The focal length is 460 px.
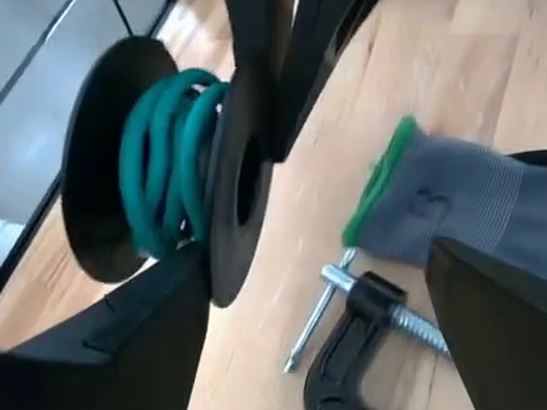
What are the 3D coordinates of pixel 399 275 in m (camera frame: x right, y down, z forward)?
(0.066, 0.037, 0.243)

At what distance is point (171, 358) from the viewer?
0.08 m

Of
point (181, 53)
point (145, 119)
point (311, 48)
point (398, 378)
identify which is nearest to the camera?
point (145, 119)

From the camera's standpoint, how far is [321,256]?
269mm

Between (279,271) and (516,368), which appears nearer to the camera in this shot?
(516,368)

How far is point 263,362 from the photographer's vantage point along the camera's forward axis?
0.26 metres

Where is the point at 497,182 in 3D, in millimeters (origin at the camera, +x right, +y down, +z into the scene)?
(112, -11, 229)

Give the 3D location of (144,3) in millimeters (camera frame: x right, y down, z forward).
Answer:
(-137, -214, 476)

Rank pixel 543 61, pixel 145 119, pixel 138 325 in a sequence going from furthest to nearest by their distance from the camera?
pixel 543 61
pixel 145 119
pixel 138 325

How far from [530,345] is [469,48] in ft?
0.88

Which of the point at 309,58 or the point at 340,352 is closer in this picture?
the point at 309,58

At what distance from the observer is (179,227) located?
10.5 centimetres

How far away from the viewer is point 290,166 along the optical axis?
30.6 centimetres

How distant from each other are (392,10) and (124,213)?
0.955ft

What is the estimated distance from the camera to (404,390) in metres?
0.22

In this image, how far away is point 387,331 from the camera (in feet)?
0.75

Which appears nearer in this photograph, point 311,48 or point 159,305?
point 159,305

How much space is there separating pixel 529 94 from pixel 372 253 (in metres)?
0.13

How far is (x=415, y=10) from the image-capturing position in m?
0.32

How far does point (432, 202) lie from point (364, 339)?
78mm

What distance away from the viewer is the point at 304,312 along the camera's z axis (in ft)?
0.85

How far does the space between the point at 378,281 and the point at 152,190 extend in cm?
16.0
